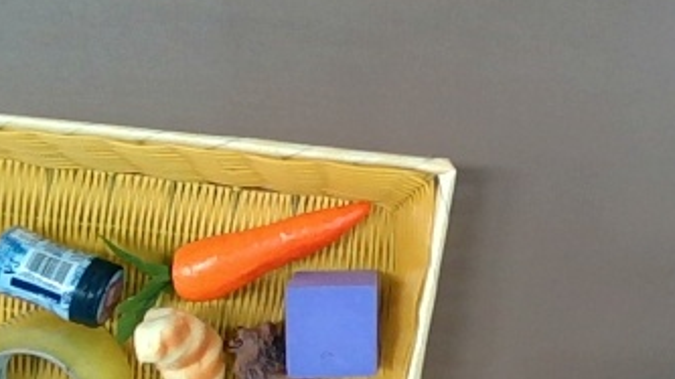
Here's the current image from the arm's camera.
how far is it the purple cube at <333, 307> to the orange carrot at <211, 266>
No need to be exact. About 9cm
What's the actual width across the purple cube at <333, 307>? No need to be exact. About 6cm
From where this photo was taken, how far away is the orange carrot at <211, 266>? No need to be exact. About 53cm
What depth does the camera see the purple cube at <333, 307> at? No need to be exact. About 51cm
